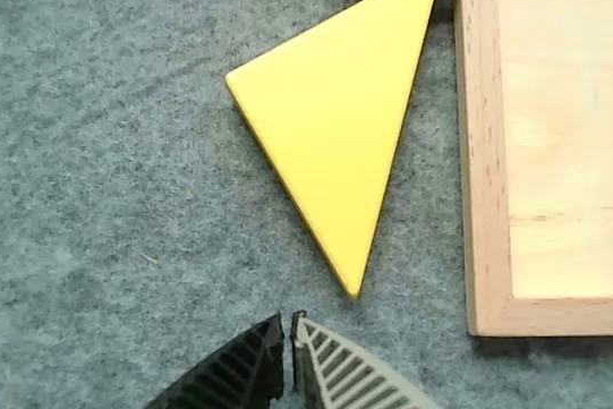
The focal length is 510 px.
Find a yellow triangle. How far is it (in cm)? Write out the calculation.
Pixel: (322, 101)
Endpoints: (234, 99), (397, 140)
Size in pixels = sqrt((397 - 234)^2 + (140 - 99)^2) = 168 px
True size: about 4.4 cm
Distance = focal length * true size / size in pixels = 510 * 4.4 / 168 = 13.4 cm
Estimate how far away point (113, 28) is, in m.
0.148
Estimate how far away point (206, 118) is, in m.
0.144
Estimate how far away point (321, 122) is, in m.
0.133
